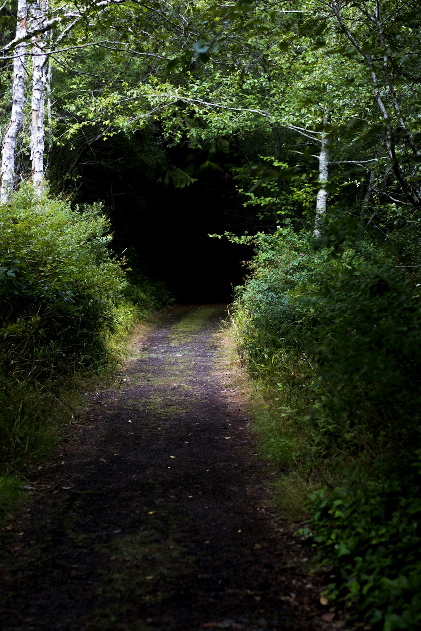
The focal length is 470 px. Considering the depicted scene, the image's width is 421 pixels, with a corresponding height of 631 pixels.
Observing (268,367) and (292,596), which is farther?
(268,367)

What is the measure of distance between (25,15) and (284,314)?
27.7 ft

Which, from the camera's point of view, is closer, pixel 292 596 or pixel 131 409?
pixel 292 596

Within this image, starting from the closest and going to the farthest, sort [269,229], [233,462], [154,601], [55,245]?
[154,601]
[233,462]
[55,245]
[269,229]

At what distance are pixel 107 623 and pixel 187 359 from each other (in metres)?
7.71

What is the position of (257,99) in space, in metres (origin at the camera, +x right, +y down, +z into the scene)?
(1.41, -6.43, 14.07)

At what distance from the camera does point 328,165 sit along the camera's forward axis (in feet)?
42.5

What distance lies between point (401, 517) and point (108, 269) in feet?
26.7

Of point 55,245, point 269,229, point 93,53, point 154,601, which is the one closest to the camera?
point 154,601

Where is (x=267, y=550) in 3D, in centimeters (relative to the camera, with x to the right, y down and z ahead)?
(40, 167, 335)

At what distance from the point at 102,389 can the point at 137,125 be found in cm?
947

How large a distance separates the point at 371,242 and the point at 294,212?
11539 millimetres

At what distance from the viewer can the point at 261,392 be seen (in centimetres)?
696

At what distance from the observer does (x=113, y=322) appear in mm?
9250

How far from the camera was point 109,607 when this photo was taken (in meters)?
2.71

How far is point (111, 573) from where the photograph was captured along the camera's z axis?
3.05 metres

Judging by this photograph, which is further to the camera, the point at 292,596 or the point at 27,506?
the point at 27,506

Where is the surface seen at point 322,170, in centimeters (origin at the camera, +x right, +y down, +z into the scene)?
(286, -370, 1202)

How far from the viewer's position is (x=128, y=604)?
273cm

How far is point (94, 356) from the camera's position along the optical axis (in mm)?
7906

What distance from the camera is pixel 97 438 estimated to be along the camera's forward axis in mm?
5676

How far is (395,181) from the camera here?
6.36m

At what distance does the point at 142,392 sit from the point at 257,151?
1353 centimetres
